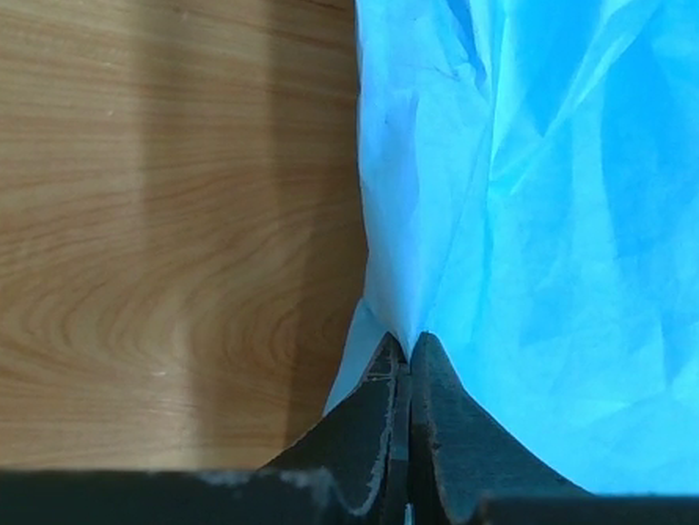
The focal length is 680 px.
1. i need the depth for the blue paper @ (570, 179)
No need to be exact. Use a full sentence.
The blue paper @ (570, 179) appears at a camera distance of 19 cm.
2. From the blue paper @ (570, 179), how far is the spot at pixel (550, 279)? No need to be exact. Use a full sentence.
The straight-line distance between the blue paper @ (570, 179) and the spot at pixel (550, 279) is 3 cm.
3. does the spot at pixel (627, 148) exceed 8 cm in distance from the camera
Yes or no?
Yes
4. Depth of the spot at pixel (550, 279) from the viewer? No need to be exact. Use a full sentence.
The camera sees the spot at pixel (550, 279) at a depth of 19 cm.
5. Checking: how far is the spot at pixel (652, 99) from my camera right now? No need to be exact. Use a full sentence.
Along the camera's viewing axis, the spot at pixel (652, 99) is 19 cm out.
